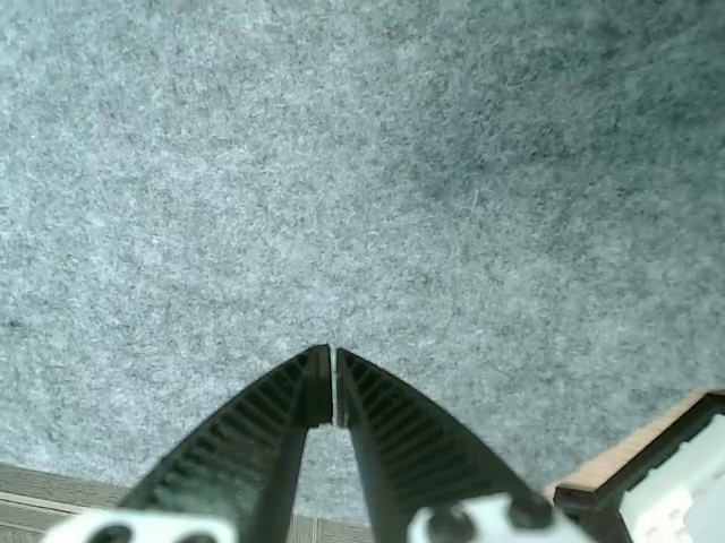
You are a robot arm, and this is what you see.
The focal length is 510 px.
Report the depth value at the point at column 463, row 79.
Options: 80 mm | 163 mm | 682 mm | 334 mm

163 mm

camera to the point at column 350, row 58 distance pls
Options: 337 mm | 166 mm

166 mm

Looking at this photo, is the point at column 104, row 474 or the point at column 91, row 162 farther from where the picture was taken?
Options: the point at column 91, row 162 | the point at column 104, row 474

the point at column 104, row 474

What is the depth value of the point at column 62, row 66?
Options: 85 mm | 180 mm | 40 mm

180 mm

